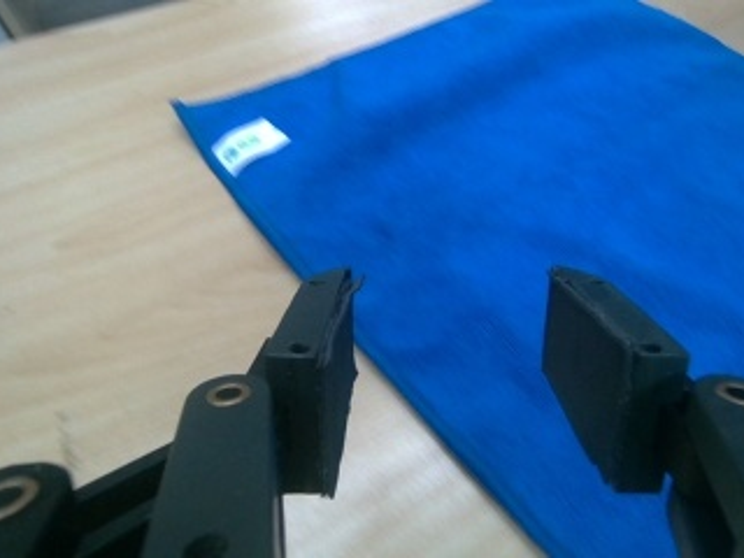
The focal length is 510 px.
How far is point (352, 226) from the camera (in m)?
0.222
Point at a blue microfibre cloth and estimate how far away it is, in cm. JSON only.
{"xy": [552, 133], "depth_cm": 25.9}
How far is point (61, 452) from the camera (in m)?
0.168
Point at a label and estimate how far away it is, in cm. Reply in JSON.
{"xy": [254, 138], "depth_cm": 25.6}
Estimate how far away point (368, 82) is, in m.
0.284
